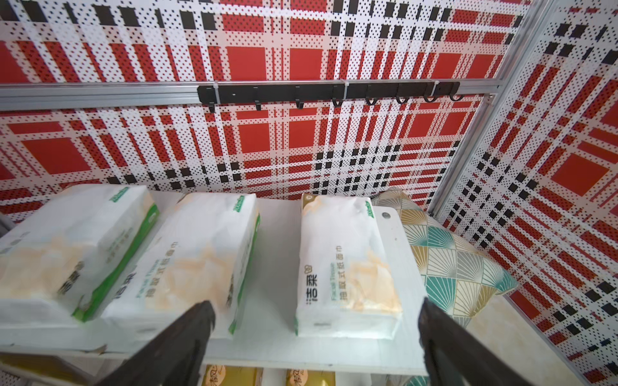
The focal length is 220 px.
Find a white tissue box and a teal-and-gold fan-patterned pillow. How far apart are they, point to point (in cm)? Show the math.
White tissue box: pixel (348, 299), depth ≈ 17.8 cm
Teal-and-gold fan-patterned pillow: pixel (464, 278), depth ≈ 48.3 cm
Offset across the image ≈ 32.6 cm
Depth offset = 48.3 − 17.8 = 30.5 cm
Total distance = √(offset across the image² + depth offset²) = √(32.6² + 30.5²) = 44.6 cm
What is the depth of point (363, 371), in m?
0.20
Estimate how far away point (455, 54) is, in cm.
52.6
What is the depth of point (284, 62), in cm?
42.8
